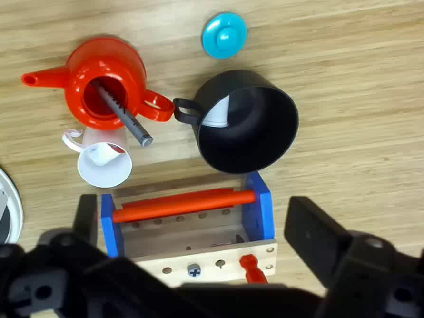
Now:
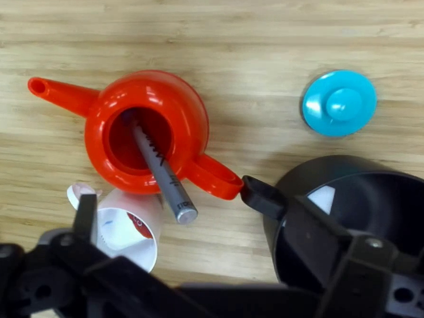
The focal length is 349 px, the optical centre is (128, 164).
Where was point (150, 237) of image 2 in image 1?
[123, 152]
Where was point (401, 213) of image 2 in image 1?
[268, 99]
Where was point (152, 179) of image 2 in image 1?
[119, 120]
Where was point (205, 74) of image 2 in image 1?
[134, 31]
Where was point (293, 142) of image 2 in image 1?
[201, 66]
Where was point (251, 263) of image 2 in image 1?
[188, 148]
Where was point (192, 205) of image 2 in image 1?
[149, 136]
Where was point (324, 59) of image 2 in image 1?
[211, 6]
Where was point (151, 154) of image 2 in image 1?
[116, 107]
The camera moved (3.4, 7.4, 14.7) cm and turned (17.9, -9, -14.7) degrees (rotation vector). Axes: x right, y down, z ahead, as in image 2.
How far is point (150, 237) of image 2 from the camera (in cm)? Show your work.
Same point in image 1: (123, 152)
Lens distortion: small
Corrected for the turn = (123, 152) rotated by (-17.9, 9, 14.7) degrees = (168, 269)
Shift in y = 269 - 237 = 32 px
Pixels from centre = 269 - 164 = 105 px
Depth = (focal length * move down - pixels from centre * move ahead) / shift = (349 * 7.4 - 105 * 14.7) / 32 = (2582.6 - 1543.5) / 32 = 1039.1 / 32 = 32.5 cm
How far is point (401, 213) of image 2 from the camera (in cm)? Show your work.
Same point in image 1: (268, 99)
Lens distortion: small
Corrected for the turn = (268, 99) rotated by (-17.9, 9, 14.7) degrees = (336, 256)
Shift in x = 336 - 401 = -65 px
Pixels from centre = 336 - 128 = 208 px
Depth = (focal length * move right - pixels from centre * move ahead) / shift = (349 * 3.4 - 208 * 14.7) / (-65) = (1186.6 - 3057.6) / (-65) = -1871 / (-65) = 28.8 cm
